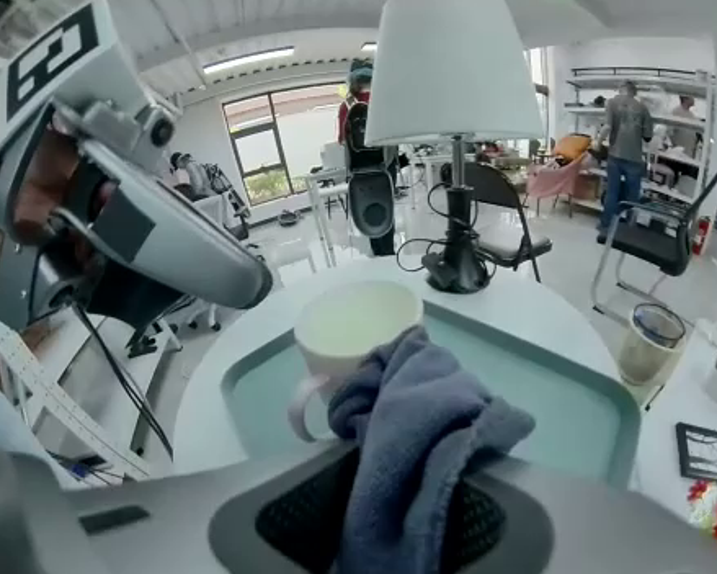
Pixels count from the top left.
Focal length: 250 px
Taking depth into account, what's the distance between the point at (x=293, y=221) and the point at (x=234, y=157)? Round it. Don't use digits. one hundred seventy-three centimetres
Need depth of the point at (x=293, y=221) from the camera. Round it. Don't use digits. three hundred ninety-seven centimetres
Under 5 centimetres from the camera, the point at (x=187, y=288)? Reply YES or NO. NO
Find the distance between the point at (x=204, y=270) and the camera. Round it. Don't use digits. nine centimetres
